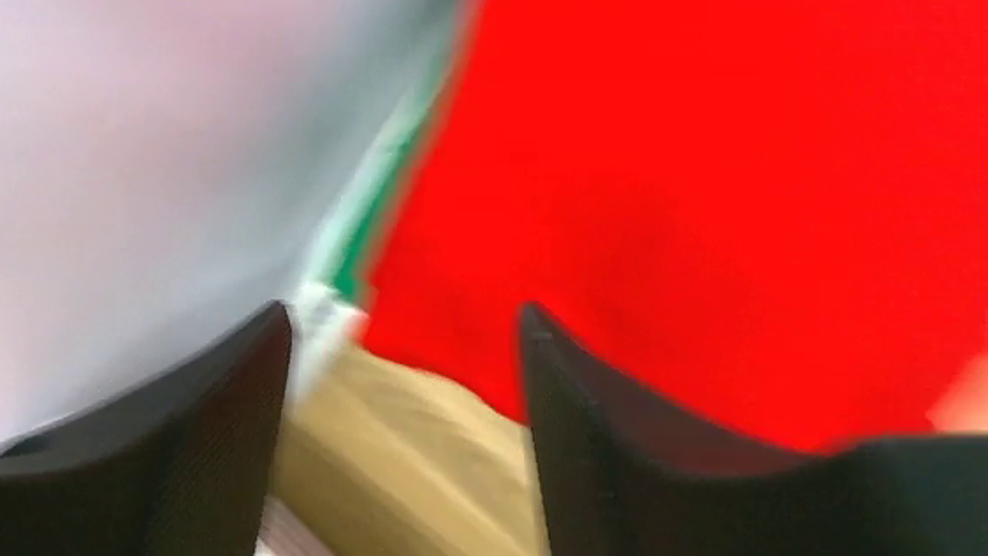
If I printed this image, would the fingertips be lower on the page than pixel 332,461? No.
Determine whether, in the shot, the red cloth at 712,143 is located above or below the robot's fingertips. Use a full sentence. In the shot, the red cloth at 712,143 is above the robot's fingertips.
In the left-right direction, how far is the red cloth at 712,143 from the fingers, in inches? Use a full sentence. Taken left-right from the claw, the red cloth at 712,143 is located 4.5 in to the right.
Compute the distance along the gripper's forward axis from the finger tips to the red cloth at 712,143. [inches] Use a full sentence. The approach depth from the fingertips to the red cloth at 712,143 is about 4.3 in.
